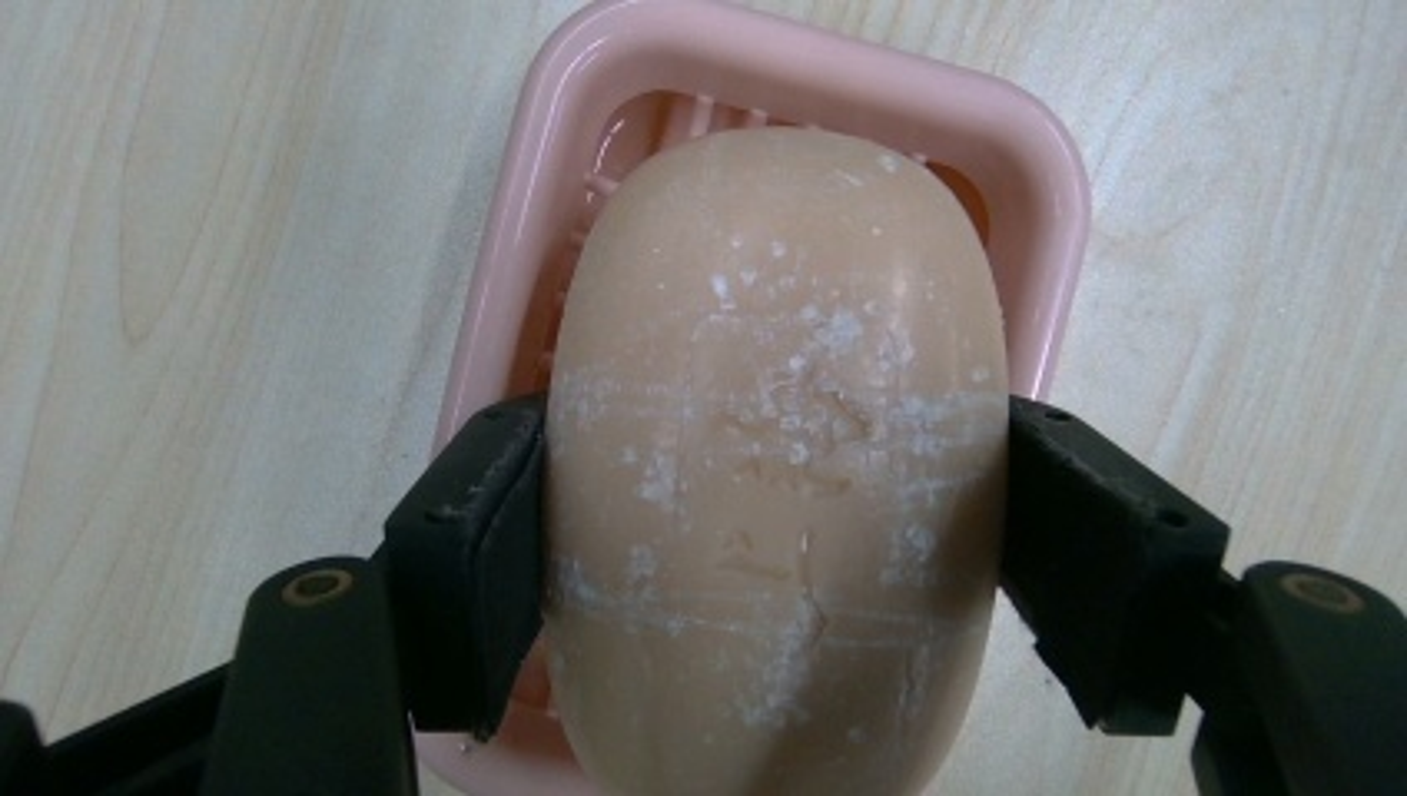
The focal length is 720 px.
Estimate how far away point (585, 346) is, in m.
0.079
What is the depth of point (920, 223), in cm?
7.9
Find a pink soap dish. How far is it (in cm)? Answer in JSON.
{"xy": [658, 74], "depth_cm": 10.8}
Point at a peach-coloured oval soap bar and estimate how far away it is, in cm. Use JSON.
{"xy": [778, 416], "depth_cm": 7.4}
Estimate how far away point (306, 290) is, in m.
0.132
